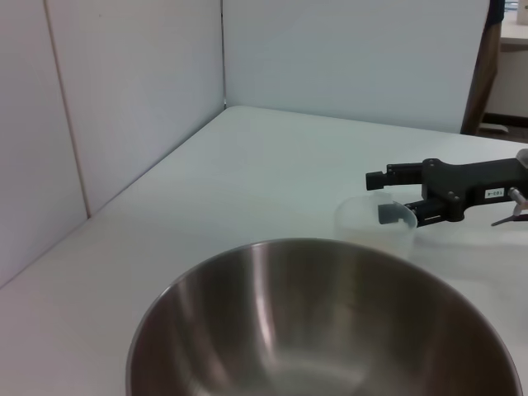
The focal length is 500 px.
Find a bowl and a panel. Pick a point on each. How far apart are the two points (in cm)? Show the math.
Bowl: at (330, 331), depth ≈ 39.6 cm
Panel: at (124, 108), depth ≈ 59.8 cm
Offset in the image plane ≈ 30.1 cm
Depth offset = 59.8 - 39.6 = 20.2 cm
Total distance = √(offset in the image plane² + depth offset²) = √(30.1² + 20.2²) = 36.2 cm
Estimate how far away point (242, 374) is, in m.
0.378
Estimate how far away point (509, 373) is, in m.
0.284
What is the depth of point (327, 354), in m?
0.394
